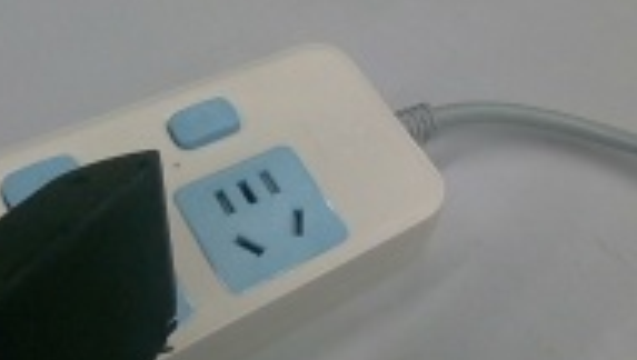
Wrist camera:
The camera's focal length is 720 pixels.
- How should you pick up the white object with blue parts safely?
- Grip its outer casing by the sides, keeping clear of the slots and not pulling on the cord.
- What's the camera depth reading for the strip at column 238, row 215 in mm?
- around 192 mm
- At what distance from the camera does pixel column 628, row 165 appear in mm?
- around 246 mm
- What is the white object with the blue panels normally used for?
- Powering electrical devices
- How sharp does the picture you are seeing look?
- Slightly blurry and soft
